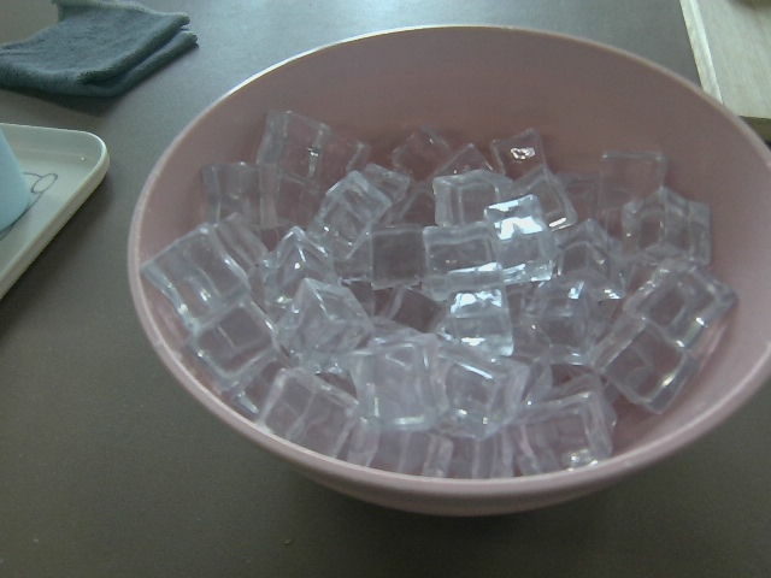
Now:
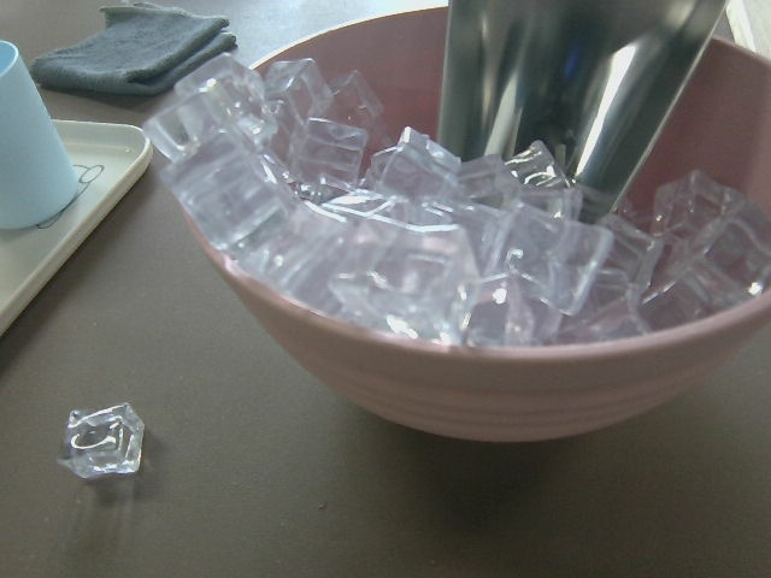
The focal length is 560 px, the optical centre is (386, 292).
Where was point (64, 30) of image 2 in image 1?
[13, 22]
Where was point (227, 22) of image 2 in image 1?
[187, 19]
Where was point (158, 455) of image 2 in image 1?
[119, 490]
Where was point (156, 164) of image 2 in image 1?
[112, 175]
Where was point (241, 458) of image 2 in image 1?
[205, 492]
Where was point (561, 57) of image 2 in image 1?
moved
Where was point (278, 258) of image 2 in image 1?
moved
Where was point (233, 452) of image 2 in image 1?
[196, 485]
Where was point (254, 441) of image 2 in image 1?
[218, 474]
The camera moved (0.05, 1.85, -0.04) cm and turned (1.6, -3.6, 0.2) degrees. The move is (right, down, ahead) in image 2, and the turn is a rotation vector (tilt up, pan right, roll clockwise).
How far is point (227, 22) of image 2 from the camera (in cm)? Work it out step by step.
Match in image 1: (187, 19)
Lens distortion: small
Corrected for the turn = (187, 19) rotated by (-1.6, 3.6, -0.2) degrees = (227, 44)
Shift in y = 44 - 22 = 22 px
Pixels from centre = 44 - 292 = -248 px
Depth = (focal length * move down - pixels from centre * move ahead) / shift = (560 * 1.85 - (-248) * (-0.04)) / 22 = (1036 - 9.92) / 22 = 1026.08 / 22 = 46.6 cm
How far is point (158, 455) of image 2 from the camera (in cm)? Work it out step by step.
Match in image 1: (119, 490)
Lens distortion: small
Corrected for the turn = (119, 490) rotated by (-1.6, 3.6, -0.2) degrees = (159, 503)
Shift in y = 503 - 455 = 48 px
Pixels from centre = 503 - 292 = 211 px
Depth = (focal length * move down - pixels from centre * move ahead) / shift = (560 * 1.85 - 211 * (-0.04)) / 48 = (1036 - (-8.44)) / 48 = 1044.44 / 48 = 21.8 cm
